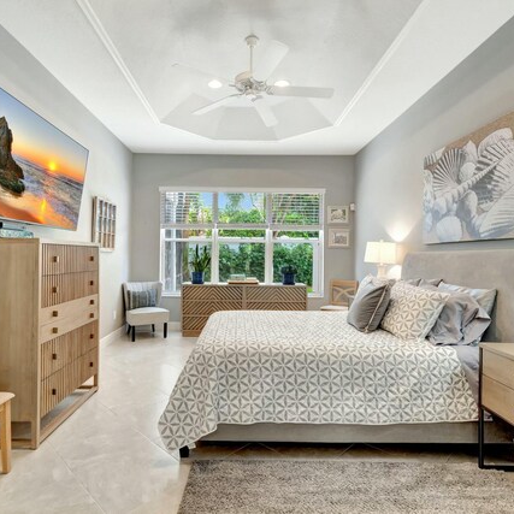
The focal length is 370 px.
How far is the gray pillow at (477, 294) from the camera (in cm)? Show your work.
Endpoints: (440, 282), (493, 309)
Actual span: about 39.3 cm
Apparent span = sqrt((493 - 440)^2 + (309 - 282)^2) = 59 px
Depth = focal length * actual span / apparent span = 370 * 39.3 / 59 = 246.5 cm
